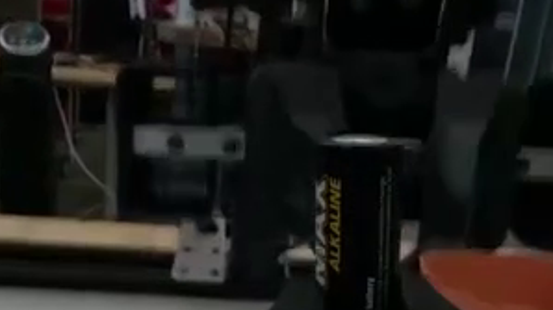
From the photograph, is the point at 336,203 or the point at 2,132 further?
the point at 2,132

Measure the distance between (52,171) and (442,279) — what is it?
1257 millimetres

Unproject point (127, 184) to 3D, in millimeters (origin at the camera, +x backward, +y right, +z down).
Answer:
(-224, -55, 11)

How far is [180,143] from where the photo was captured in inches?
8.58

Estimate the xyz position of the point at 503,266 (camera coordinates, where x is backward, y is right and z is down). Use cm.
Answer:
(-58.0, 22.5, 11.0)

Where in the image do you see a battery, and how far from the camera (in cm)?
(351, 281), 9.4 cm

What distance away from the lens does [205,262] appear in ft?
1.984

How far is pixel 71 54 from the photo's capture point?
3.143 meters

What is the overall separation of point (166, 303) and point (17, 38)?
1166 millimetres

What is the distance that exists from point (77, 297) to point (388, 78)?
17.01 inches

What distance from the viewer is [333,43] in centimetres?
22.9

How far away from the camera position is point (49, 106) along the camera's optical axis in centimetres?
152.1

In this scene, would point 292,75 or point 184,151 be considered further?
point 184,151

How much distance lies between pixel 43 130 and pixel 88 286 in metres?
1.043

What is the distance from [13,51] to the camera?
1476mm

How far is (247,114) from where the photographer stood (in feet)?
0.670

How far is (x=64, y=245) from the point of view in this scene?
62.6cm

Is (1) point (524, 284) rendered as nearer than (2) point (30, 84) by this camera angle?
Yes
